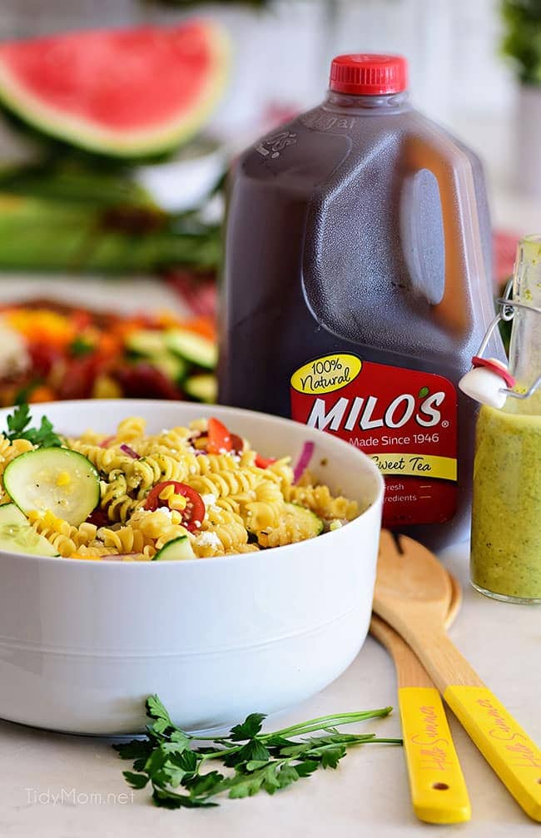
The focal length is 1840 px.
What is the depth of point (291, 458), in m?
0.96
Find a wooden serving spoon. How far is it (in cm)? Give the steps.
Position in the image: (427, 730)
Edges: (442, 822), (449, 574)
Span in pixels = √((449 - 442)² + (822 - 574)²) = 248 px
Real span ≈ 10.9 cm
Depth = focal length × real span / span in pixels = 1840 × 10.9 / 248 = 80.9 cm
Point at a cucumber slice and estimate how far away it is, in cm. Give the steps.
Position in the image: (192, 347)
Edges: (166, 333), (216, 360)
Span in pixels = √((216 - 166)² + (360 - 333)²) = 57 px
Real span ≈ 4.3 cm
Depth = focal length × real span / span in pixels = 1840 × 4.3 / 57 = 138.8 cm
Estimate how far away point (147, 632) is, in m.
0.79
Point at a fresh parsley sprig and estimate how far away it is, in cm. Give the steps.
Position in the image: (235, 756)
Edges: (125, 771), (399, 741)
Span in pixels = √((399 - 125)² + (771 - 741)²) = 276 px
Real span ≈ 12.0 cm
Depth = focal length × real span / span in pixels = 1840 × 12.0 / 276 = 80.0 cm
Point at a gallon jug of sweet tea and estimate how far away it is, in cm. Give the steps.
Position in the image: (364, 289)
Edges: (334, 61), (404, 530)
Span in pixels = √((404 - 334)² + (530 - 61)²) = 474 px
Real span ≈ 25.1 cm
Depth = focal length × real span / span in pixels = 1840 × 25.1 / 474 = 97.4 cm
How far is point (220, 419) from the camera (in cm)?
98.3
